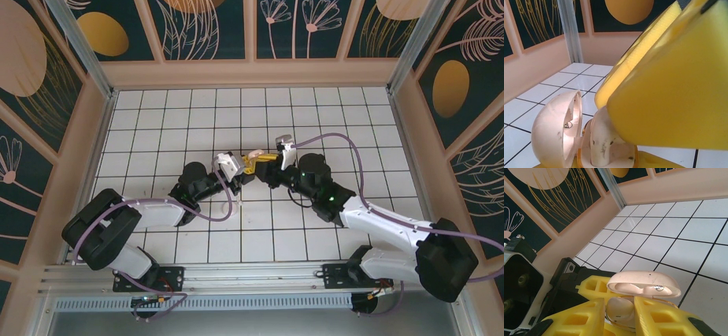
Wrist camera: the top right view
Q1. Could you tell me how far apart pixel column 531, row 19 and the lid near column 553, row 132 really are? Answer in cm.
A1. Straight line: 66.9 cm.

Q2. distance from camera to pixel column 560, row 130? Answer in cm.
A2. About 6.9 cm.

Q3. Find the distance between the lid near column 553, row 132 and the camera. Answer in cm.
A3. Roughly 6.8 cm from the viewpoint.

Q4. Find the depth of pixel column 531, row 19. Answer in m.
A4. It's 0.640 m away.

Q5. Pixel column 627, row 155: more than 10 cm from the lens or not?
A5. No

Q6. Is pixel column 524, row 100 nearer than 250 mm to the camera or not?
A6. No

